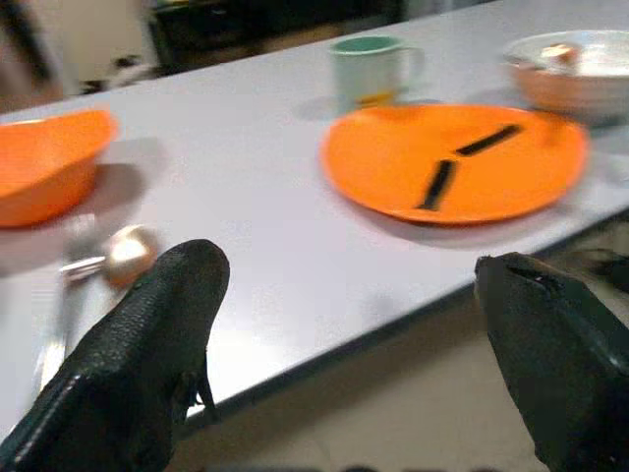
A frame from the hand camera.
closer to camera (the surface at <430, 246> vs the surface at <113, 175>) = surface at <430, 246>
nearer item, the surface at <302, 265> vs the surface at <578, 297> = surface at <578, 297>
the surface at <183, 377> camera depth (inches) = 3
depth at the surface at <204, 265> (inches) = 3
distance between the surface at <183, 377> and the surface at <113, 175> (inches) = 16
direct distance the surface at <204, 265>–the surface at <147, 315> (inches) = 1
